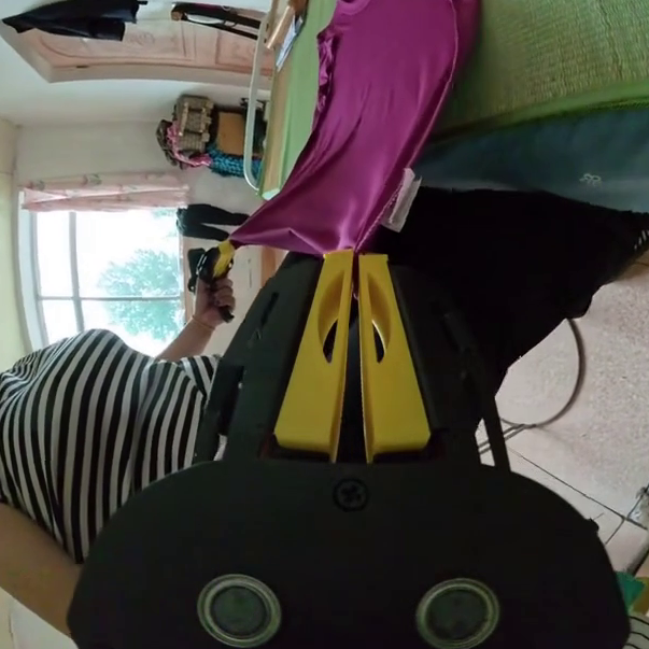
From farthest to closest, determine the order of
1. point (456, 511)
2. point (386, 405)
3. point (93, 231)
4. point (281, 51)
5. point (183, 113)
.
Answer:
point (93, 231) → point (183, 113) → point (281, 51) → point (386, 405) → point (456, 511)

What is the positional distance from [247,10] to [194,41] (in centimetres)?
78.7

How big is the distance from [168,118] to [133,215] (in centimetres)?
139.8

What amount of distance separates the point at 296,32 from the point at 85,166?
373.0 centimetres

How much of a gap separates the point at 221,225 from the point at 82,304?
2.439 m

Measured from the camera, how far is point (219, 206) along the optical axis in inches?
153.19

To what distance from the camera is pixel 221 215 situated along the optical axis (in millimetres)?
3930

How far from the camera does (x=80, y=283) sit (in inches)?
140.52

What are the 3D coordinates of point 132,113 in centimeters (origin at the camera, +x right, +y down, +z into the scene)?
(-238.7, -236.1, 262.3)

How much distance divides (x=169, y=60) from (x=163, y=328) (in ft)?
11.937

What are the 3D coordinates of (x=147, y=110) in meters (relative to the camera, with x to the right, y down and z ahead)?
(-2.143, -2.350, 2.598)

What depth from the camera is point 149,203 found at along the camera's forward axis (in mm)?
3375

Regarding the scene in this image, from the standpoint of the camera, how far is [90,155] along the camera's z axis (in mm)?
2837

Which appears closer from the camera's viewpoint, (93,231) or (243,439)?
(243,439)

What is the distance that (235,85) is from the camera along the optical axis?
226.3 centimetres

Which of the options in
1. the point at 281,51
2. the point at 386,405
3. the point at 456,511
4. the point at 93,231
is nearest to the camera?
the point at 456,511

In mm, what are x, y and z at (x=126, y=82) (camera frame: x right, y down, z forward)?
(-1949, -2122, 1879)

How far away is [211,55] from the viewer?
180.3cm

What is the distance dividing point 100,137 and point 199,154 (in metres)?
1.700

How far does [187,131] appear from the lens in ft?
8.119

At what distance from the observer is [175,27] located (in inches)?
51.95

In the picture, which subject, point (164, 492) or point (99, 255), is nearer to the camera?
point (164, 492)
